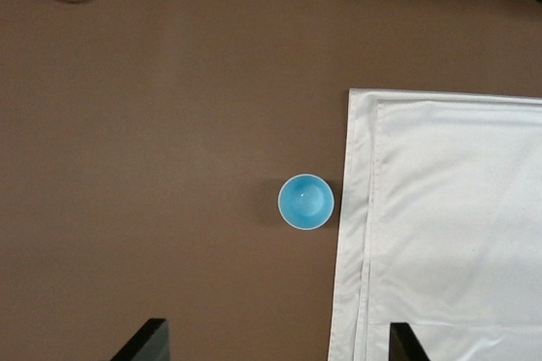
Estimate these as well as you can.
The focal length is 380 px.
Q: Does a 5.8 inches opening suffice to grasp the blue cup across its width?
A: yes
Q: Need depth of the blue cup from the camera. (in inches) Leave out the unit.
A: 23.2
Q: What's the z-distance of the cloth from the camera? (in inches) Leave out the unit.
A: 23.2
Q: Distance between the cloth at (476,222) and the blue cup at (305,197) please
(in inches) Leave out the unit.
A: 10.7
